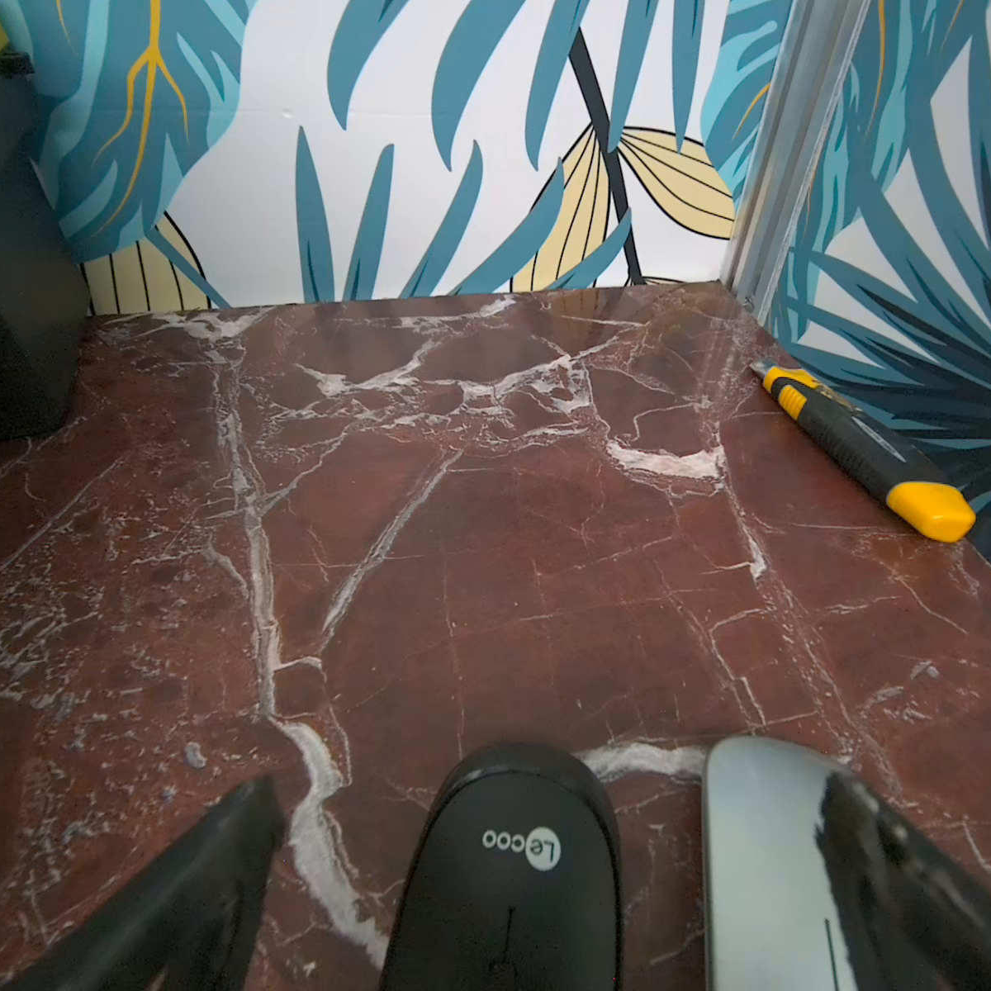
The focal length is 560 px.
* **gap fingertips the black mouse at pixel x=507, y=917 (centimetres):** 6.5
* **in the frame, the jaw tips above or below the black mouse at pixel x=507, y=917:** above
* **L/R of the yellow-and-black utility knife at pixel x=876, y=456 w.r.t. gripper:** right
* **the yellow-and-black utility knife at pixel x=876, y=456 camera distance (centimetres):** 28.9
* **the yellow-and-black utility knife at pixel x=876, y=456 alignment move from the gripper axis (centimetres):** right: 16.9, then down: 2.8
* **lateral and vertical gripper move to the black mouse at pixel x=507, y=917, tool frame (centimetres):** left: 1.0, then down: 6.2
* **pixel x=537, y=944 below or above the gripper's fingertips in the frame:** below
